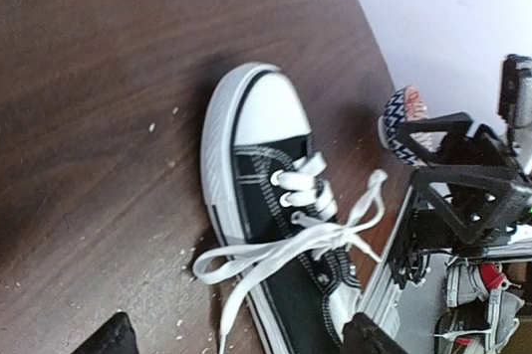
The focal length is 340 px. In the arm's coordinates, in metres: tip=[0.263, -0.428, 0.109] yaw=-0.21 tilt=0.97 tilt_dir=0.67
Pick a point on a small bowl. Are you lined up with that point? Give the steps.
Small bowl: at (405, 106)
Spot straight below the gripper: (114, 292)
Gap right in the image ≈ 0.316 m
Gap up in the image ≈ 0.189 m
Image right, in the arm's axes = (cos(yaw), sin(yaw)) = (cos(-0.21), sin(-0.21)) = (0.978, -0.208)
Image up, in the arm's axes = (-sin(yaw), cos(yaw)) = (0.208, 0.978)
Move = gap right × image right + gap up × image up = 0.316 × (0.978, -0.208) + 0.189 × (0.208, 0.978) = (0.348, 0.119) m
Target = tip + move = (0.263, -0.428) + (0.348, 0.119) = (0.611, -0.309) m
Length of the move = √(0.348² + 0.119²) = 0.368 m
Lined up (within 0.02 m)? 0.368 ≥ 0.02, so no
